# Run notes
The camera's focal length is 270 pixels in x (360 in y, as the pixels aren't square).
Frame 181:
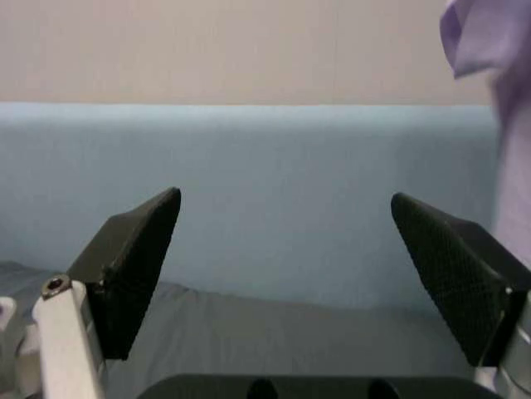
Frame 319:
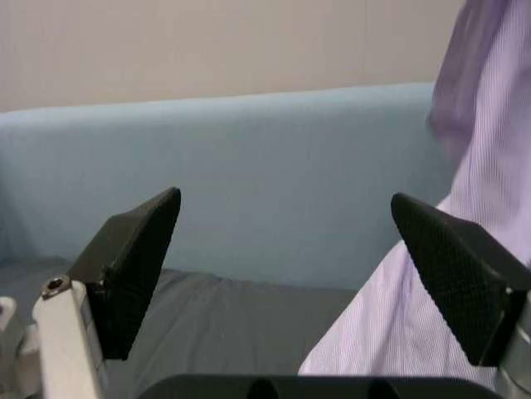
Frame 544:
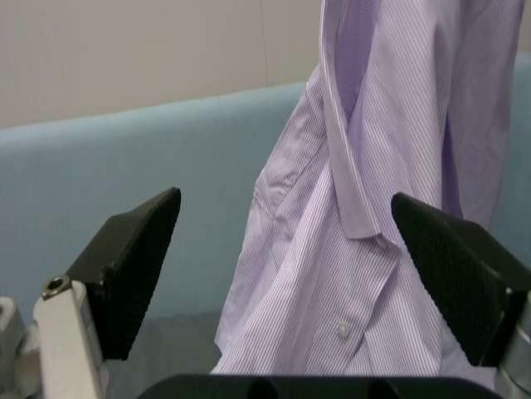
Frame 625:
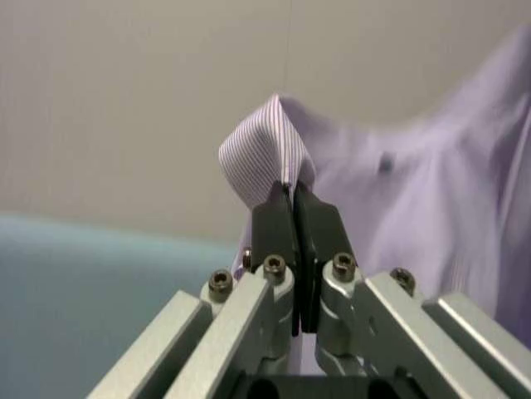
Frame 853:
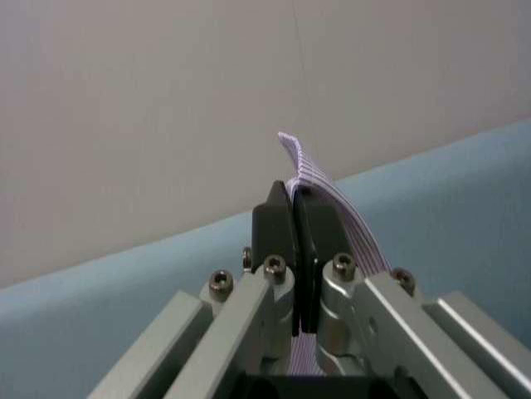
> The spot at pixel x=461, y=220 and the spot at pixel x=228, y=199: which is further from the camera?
spot at pixel x=228, y=199
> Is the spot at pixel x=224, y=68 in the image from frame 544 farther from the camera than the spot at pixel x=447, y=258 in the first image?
yes
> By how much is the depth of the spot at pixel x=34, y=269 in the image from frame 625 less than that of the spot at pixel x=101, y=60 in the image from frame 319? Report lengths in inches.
12.7
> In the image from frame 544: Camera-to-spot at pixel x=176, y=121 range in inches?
23.3
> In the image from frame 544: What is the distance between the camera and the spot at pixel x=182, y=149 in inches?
23.4
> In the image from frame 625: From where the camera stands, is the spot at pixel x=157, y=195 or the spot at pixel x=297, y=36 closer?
spot at pixel x=297, y=36
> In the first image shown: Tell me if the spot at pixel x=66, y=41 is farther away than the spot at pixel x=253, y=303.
yes
